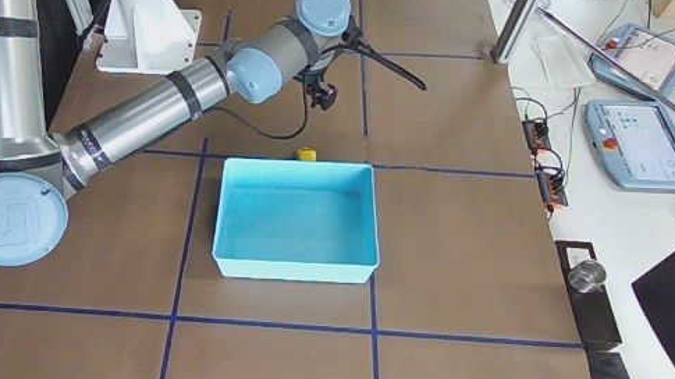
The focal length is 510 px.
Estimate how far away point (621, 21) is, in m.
1.695
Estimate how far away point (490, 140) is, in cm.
128.6
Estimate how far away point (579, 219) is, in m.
1.270
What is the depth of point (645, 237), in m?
1.242
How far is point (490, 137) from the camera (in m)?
1.292
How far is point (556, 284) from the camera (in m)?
1.064
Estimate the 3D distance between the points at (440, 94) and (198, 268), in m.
0.790
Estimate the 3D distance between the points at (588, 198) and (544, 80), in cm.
42.8
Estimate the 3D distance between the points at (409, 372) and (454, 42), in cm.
96.6
